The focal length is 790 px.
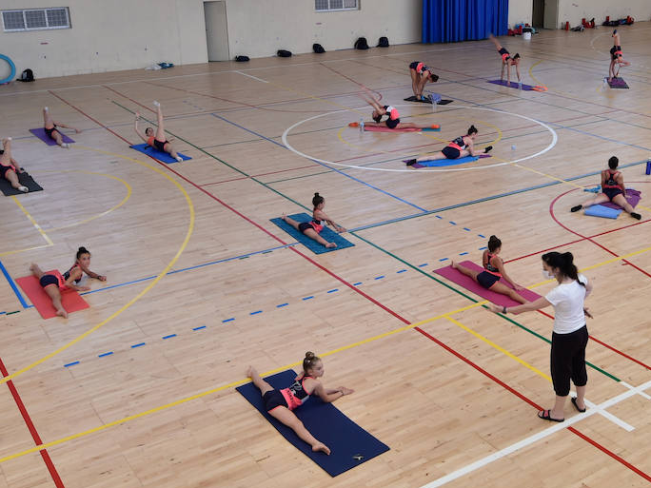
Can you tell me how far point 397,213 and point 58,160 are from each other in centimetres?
816

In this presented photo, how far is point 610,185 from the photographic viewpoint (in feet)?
44.0

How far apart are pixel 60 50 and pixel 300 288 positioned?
19.7m

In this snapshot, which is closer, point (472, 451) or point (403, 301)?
point (472, 451)

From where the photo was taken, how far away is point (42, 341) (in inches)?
407

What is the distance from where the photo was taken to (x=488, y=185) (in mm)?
15211

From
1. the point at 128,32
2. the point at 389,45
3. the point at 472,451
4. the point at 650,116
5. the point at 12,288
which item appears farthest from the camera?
the point at 389,45

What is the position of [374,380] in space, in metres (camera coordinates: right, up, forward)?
(0.57, -1.53, 8.97)

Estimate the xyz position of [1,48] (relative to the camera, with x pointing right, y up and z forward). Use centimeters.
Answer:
(-1010, 618, 2684)

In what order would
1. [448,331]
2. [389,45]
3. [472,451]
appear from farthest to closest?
[389,45] → [448,331] → [472,451]

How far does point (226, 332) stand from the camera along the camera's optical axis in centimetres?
1026

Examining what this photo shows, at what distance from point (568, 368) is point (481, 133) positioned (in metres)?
12.3

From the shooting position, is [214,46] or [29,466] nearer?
[29,466]

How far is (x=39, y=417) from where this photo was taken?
8778 millimetres

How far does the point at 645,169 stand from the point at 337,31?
63.0 ft

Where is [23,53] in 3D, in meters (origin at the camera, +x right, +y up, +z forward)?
(-9.56, 6.13, 27.17)

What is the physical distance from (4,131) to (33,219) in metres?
7.40

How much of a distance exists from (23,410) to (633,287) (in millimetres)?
7710

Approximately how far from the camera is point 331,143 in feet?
61.7

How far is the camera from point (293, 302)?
10.9 m

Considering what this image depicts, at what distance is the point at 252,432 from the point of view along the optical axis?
822cm

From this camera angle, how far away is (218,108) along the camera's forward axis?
22.8 meters
